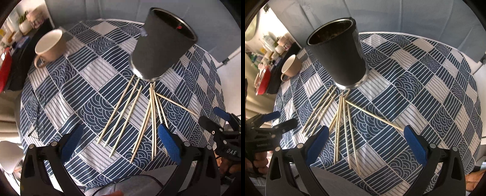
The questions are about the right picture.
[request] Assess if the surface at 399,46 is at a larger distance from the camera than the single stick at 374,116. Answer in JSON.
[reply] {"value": true}
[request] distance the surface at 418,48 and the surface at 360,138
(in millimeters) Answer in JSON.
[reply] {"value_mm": 367}
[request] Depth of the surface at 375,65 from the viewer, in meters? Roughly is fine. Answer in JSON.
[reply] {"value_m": 0.27}
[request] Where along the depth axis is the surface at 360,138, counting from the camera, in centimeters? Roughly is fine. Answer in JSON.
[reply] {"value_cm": 21}
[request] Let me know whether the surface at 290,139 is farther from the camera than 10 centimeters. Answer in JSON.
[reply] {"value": true}
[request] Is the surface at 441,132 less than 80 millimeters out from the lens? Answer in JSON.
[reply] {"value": false}
